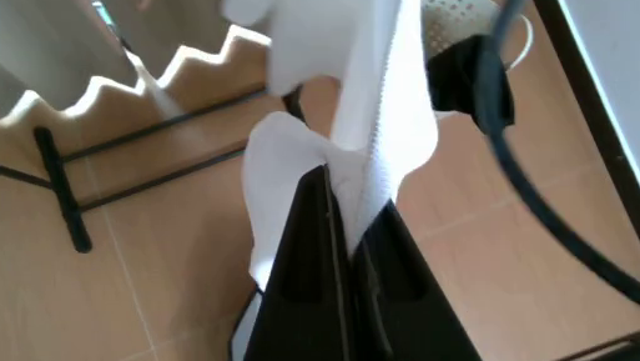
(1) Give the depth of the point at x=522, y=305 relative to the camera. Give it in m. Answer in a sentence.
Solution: The z-distance from the camera to the point at x=522, y=305 is 1.4m.
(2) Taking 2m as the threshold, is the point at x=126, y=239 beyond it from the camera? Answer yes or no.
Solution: no
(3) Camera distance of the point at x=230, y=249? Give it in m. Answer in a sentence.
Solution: The estimated depth of the point at x=230, y=249 from the camera is 1.3m.
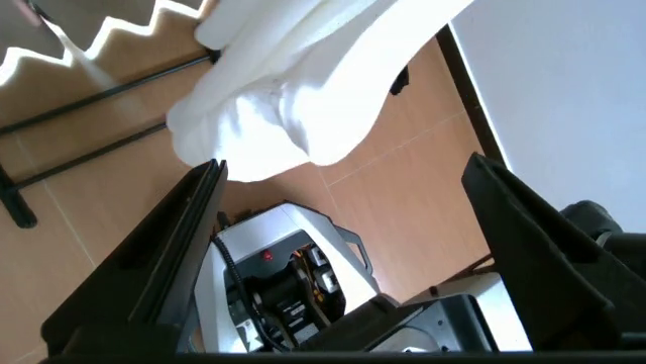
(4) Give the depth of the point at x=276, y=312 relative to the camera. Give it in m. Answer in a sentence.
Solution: The z-distance from the camera to the point at x=276, y=312 is 1.0m.
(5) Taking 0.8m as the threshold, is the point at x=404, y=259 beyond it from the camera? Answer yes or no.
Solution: yes
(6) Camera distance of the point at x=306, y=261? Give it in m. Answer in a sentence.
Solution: The estimated depth of the point at x=306, y=261 from the camera is 1.1m.
